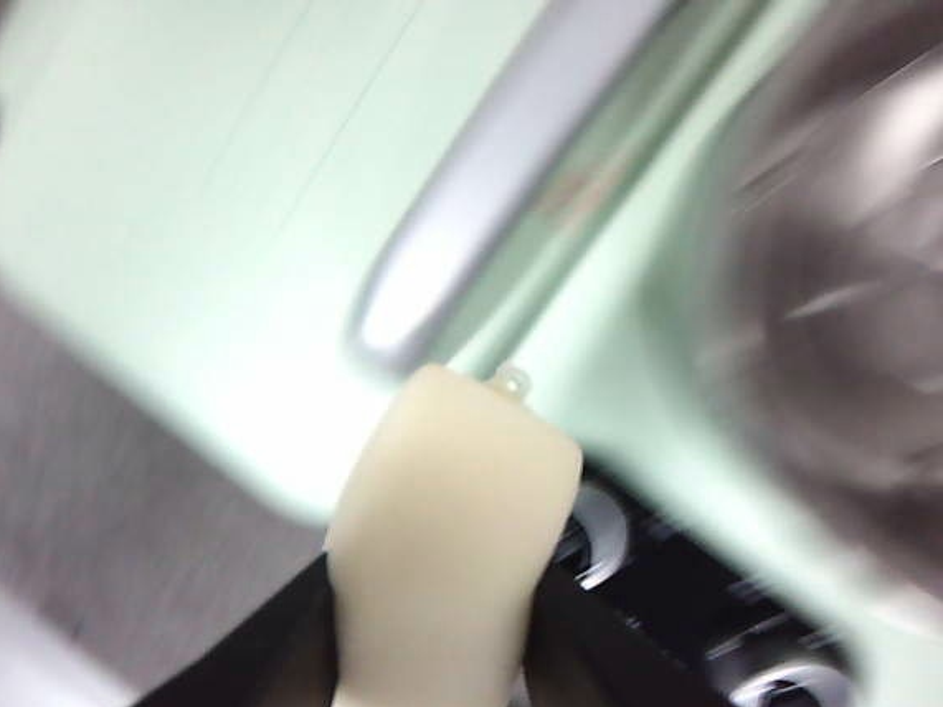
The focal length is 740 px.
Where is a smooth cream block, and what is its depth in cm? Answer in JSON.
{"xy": [459, 491], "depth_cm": 10.7}
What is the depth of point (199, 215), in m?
0.214
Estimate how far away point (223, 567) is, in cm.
32.3
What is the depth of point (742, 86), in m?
0.213
